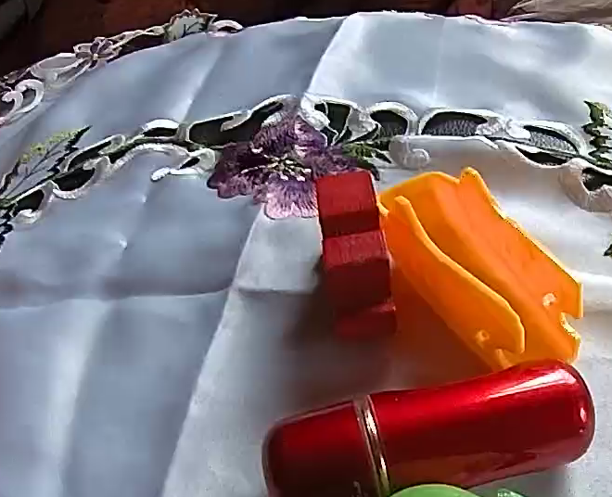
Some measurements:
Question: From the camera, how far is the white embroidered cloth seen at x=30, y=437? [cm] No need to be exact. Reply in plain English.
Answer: Along the camera's viewing axis, the white embroidered cloth seen at x=30, y=437 is 15 cm out.

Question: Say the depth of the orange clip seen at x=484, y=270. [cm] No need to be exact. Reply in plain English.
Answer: The orange clip seen at x=484, y=270 lies at roughly 13 cm from the camera.

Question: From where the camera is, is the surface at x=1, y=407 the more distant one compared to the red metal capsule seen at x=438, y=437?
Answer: Yes

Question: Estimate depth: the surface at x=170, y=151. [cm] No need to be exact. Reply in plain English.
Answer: Seen from the camera, the surface at x=170, y=151 lies at a depth of 24 cm.

